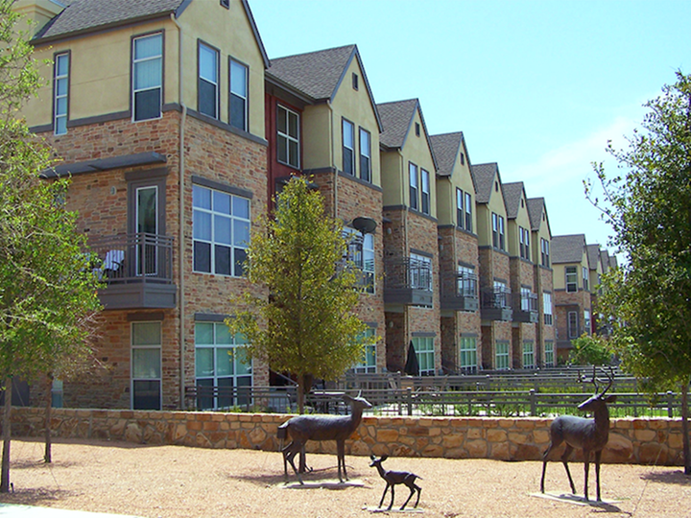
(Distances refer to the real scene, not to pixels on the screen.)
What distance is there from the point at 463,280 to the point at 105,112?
2172 cm

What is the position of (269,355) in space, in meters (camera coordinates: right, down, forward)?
(-1.54, 1.95, 15.18)

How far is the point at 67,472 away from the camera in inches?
497

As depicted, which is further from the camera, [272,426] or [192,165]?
[192,165]

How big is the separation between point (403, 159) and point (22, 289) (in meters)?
23.4

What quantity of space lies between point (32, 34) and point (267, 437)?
14.1 m

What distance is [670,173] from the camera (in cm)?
1287

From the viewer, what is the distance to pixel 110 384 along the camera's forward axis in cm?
1939

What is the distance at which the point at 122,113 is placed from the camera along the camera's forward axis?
19844 millimetres

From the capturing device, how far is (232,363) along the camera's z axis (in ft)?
67.5

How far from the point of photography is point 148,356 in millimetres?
19094

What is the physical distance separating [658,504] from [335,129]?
62.8 ft

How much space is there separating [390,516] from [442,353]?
28.2m

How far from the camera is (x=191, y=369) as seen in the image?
18984mm

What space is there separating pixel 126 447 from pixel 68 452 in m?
1.15

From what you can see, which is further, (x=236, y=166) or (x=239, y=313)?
(x=236, y=166)

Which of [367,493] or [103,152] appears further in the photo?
[103,152]

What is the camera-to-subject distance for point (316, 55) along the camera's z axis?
98.2ft

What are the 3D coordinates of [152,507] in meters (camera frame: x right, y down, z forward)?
(-2.48, 3.20, 9.65)

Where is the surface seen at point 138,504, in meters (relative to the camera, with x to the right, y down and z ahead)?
(-2.72, 3.22, 9.88)

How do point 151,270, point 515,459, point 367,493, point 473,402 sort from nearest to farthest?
point 367,493 < point 515,459 < point 473,402 < point 151,270

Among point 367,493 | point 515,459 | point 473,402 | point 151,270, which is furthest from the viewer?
point 151,270

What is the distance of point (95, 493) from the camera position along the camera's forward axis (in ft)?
34.9
